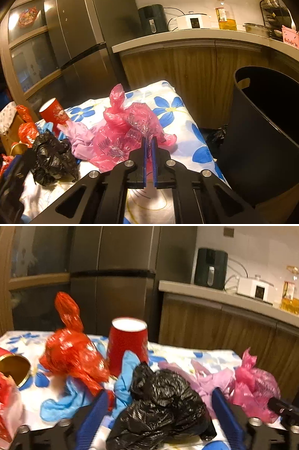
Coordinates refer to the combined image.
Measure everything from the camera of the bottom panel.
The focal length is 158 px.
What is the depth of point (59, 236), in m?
0.782
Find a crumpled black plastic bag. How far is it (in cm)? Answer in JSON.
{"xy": [162, 413], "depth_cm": 12.2}
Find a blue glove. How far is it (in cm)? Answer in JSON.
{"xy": [76, 397], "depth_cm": 16.0}
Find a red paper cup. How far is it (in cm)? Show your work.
Pixel: (128, 343)
Endpoints: (107, 347), (147, 346)
Apparent size = sqrt((147 - 107)^2 + (347 - 346)^2) = 40 px
True size: about 5.9 cm
Distance = focal length * true size / apparent size = 158 * 5.9 / 40 = 23.3 cm
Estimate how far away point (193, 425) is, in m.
0.126
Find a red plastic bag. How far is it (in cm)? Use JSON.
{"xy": [71, 353], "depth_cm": 16.0}
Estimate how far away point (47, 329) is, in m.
1.007
